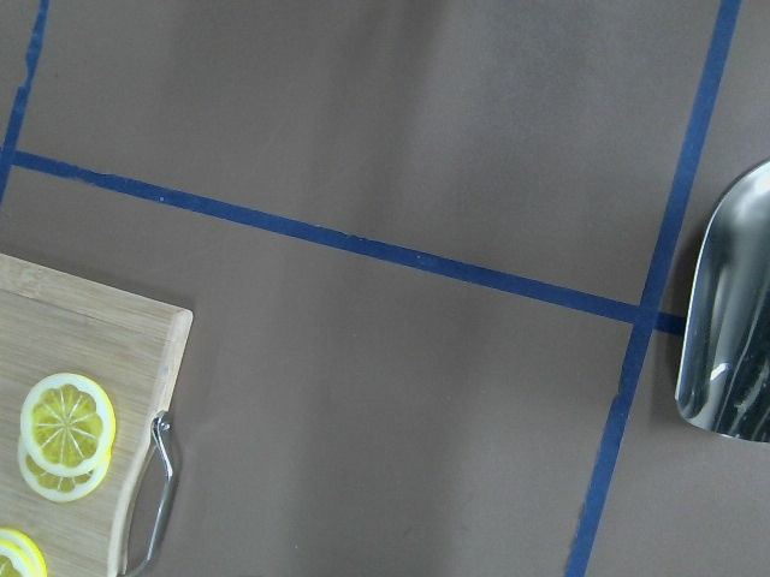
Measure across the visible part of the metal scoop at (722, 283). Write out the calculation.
Real span: about 12.1 cm
Opposite edges: (722, 198), (722, 433)
Span in the image = 433 - 198 = 235 px
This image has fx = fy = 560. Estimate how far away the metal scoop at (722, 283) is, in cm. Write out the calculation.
Depth = focal length * real span / span in the image = 560 * 12.1 / 235 = 28.8 cm
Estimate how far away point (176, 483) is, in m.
0.34
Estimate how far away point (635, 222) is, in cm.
30.3
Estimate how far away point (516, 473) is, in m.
0.31
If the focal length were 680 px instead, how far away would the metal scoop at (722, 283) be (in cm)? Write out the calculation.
Depth = focal length * real span / span in the image = 680 * 12.1 / 235 = 35.0 cm
